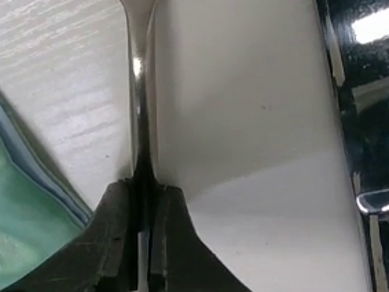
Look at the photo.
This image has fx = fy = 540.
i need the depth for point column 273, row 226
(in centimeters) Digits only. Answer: 15.3
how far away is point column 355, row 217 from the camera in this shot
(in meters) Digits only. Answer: 0.149
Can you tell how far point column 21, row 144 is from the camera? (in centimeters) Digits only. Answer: 13.8
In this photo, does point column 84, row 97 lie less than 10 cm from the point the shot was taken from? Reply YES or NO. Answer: NO.
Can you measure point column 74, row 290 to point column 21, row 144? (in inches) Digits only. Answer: 2.7
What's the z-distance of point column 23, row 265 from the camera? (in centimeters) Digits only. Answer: 16.2
